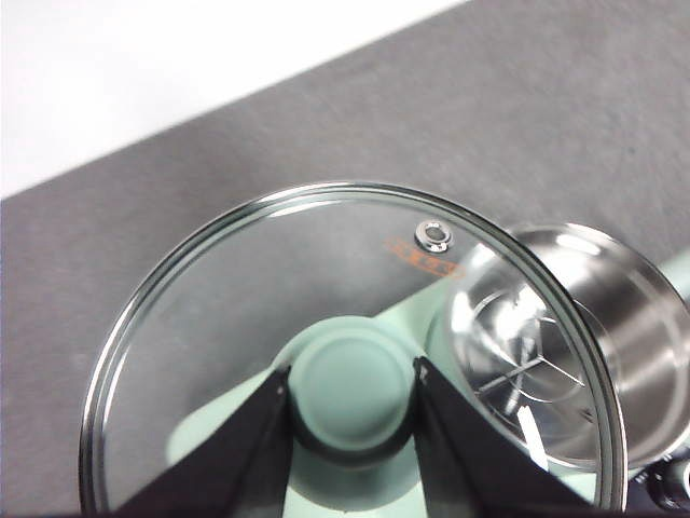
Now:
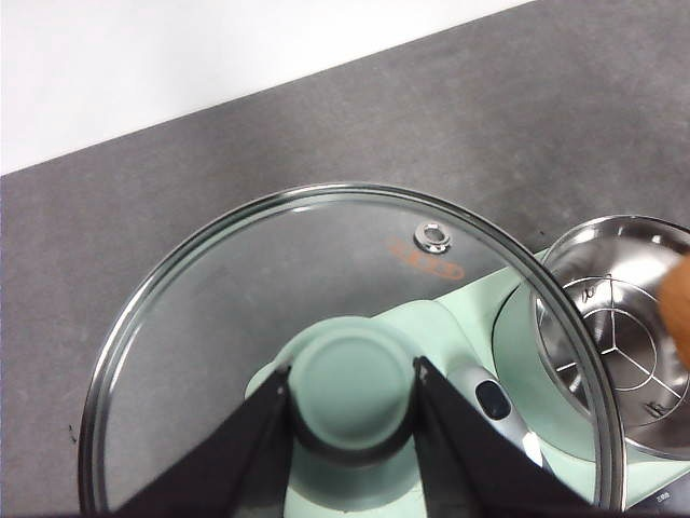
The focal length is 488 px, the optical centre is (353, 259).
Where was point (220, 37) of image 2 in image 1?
[119, 75]
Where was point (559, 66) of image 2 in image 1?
[477, 72]
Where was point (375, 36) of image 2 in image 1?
[289, 58]
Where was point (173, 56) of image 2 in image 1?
[70, 100]
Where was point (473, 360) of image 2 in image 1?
hidden
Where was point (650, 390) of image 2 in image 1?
[587, 396]
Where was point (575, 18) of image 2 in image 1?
[490, 23]
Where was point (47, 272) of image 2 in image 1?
out of view
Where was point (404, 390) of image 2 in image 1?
moved
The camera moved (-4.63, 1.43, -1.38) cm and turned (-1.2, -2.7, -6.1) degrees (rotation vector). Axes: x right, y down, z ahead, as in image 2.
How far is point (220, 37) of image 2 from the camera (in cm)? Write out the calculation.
Match in image 1: (119, 75)
Lens distortion: small
Without the rotation = (119, 75) rotated by (1.2, 2.7, 6.1) degrees = (166, 45)
Parallax in x = 166 − 220 = -54 px
Pixels from centre = 166 − 353 = -187 px
Depth = (focal length × move right − pixels from centre × move ahead) / parallax = (488 × (-4.63) − (-187) × (-1.38)) / (-54) = (-2259.44 − 258.06) / (-54) = -2517.5 / (-54) = 46.6 cm
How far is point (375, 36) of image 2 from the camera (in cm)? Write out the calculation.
Match in image 1: (289, 58)
Lens distortion: small
Without the rotation = (289, 58) rotated by (1.2, 2.7, 6.1) degrees = (334, 42)
Parallax in x = 334 − 375 = -41 px
Pixels from centre = 334 − 353 = -19 px
Depth = (focal length × move right − pixels from centre × move ahead) / parallax = (488 × (-4.63) − (-19) × (-1.38)) / (-41) = (-2259.44 − 26.22) / (-41) = -2285.66 / (-41) = 55.7 cm
